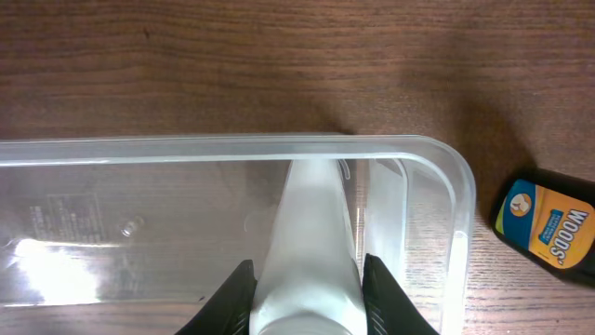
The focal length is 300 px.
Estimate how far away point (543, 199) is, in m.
0.16
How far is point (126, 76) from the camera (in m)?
0.18
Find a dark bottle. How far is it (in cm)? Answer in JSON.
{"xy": [542, 219], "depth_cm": 16.2}
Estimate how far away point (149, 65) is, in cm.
17.6
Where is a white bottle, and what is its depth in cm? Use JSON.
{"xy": [309, 301], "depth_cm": 8.0}
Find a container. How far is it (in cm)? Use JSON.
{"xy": [137, 215], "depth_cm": 19.7}
